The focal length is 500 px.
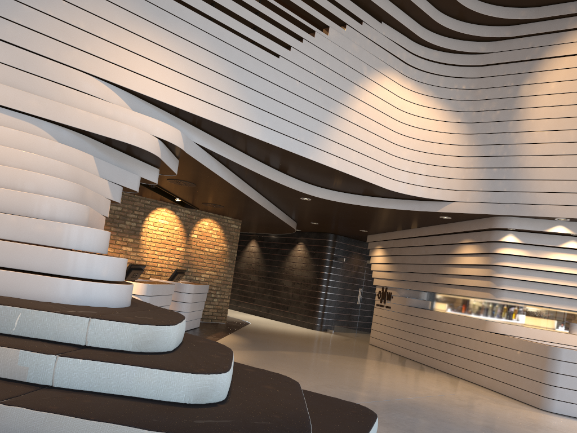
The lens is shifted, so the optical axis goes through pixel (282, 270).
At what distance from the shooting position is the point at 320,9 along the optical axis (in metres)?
6.56

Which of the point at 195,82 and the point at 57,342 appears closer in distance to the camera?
the point at 57,342

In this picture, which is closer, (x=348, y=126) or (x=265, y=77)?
(x=265, y=77)

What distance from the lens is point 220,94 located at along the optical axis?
5.53m

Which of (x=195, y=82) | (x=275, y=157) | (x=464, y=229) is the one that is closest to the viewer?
(x=195, y=82)

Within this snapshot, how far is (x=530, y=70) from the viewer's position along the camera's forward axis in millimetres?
7393

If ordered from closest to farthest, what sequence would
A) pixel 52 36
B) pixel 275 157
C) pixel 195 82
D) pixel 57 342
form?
pixel 57 342 → pixel 52 36 → pixel 195 82 → pixel 275 157

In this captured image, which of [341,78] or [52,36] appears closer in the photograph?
[52,36]

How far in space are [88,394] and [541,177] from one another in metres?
6.92

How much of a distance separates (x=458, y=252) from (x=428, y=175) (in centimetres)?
167

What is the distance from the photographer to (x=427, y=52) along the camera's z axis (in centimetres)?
784

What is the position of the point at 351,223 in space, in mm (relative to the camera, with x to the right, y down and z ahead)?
(1532, -1034, 11002)

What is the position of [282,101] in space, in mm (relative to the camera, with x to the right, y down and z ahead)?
(-9, -2078, 6130)

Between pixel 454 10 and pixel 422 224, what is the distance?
3.68 m

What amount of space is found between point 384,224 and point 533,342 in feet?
13.3

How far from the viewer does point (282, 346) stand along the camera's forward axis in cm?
942

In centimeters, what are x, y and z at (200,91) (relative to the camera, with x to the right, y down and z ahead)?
(-88, -193, 537)

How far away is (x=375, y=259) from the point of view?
12.3 m

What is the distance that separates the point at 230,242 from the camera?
470 inches

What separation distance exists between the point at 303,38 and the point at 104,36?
2.65 m

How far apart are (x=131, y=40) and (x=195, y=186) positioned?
3.25 m

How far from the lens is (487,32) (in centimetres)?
761

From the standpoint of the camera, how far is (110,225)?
32.6ft
